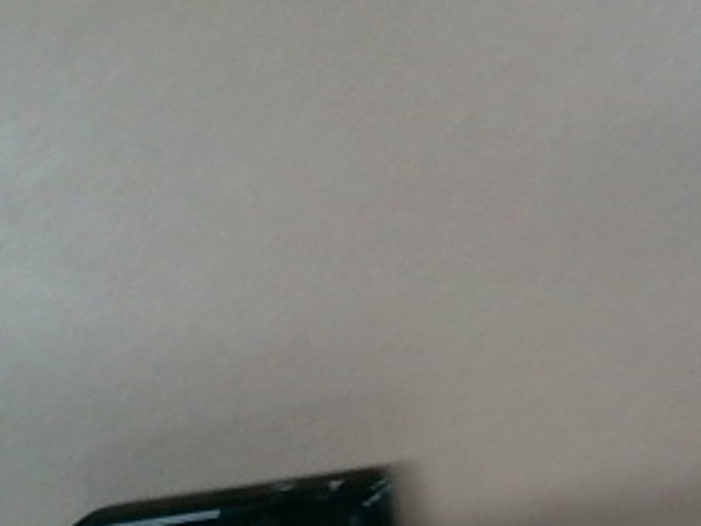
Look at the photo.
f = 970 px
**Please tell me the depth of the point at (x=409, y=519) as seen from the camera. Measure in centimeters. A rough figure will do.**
About 21 centimeters from the camera.

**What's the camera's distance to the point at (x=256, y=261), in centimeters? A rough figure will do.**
Maybe 21 centimeters.

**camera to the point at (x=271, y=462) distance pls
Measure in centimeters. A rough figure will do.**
About 21 centimeters.

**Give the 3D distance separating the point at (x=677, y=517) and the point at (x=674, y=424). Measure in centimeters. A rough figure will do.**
I'd say 2 centimeters.

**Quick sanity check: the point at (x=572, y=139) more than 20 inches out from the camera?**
No.

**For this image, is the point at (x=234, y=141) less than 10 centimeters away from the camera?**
No.

